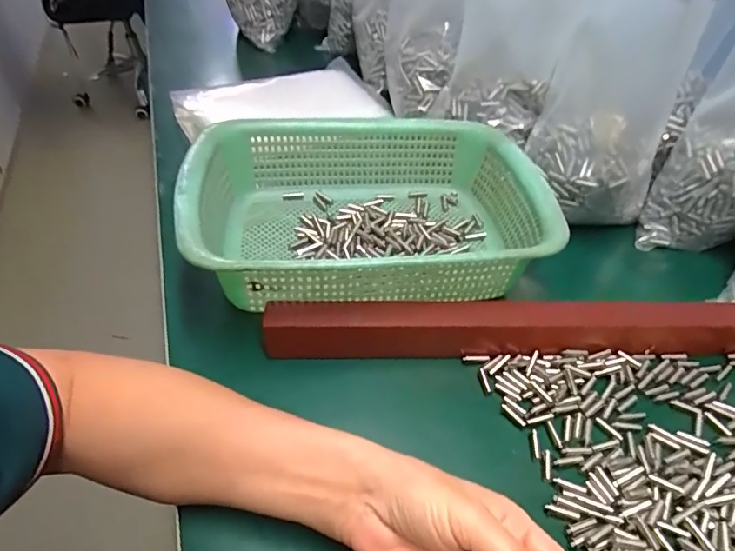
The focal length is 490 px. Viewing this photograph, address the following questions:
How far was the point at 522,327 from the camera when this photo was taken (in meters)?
0.357

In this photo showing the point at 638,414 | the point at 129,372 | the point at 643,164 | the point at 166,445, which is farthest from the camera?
the point at 643,164

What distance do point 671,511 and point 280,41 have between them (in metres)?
0.870

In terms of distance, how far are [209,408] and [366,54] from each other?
0.594m

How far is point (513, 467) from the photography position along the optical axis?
12.16 inches

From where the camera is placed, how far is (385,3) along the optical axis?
2.222ft

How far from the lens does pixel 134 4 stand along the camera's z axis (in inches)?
74.00

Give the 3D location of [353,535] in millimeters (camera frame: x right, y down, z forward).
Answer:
(-6, 133, 240)

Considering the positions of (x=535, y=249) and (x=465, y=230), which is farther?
(x=465, y=230)

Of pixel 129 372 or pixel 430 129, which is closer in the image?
pixel 129 372

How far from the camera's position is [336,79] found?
722 millimetres

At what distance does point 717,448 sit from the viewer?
0.316 metres

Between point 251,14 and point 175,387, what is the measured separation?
71.7 cm

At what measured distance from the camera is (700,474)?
0.301m

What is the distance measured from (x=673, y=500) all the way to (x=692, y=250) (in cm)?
29.1

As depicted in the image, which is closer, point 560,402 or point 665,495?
point 665,495

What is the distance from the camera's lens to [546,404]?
0.342 metres

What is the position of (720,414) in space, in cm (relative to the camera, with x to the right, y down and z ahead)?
(25.8, 10.2, 33.5)

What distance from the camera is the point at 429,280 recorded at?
0.372 metres

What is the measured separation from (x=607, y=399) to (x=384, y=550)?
0.681 feet

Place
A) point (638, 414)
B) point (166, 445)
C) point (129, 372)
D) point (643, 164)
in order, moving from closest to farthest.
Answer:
point (166, 445), point (129, 372), point (638, 414), point (643, 164)

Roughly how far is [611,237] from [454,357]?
0.252m

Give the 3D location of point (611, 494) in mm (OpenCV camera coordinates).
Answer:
(155, 139, 292)
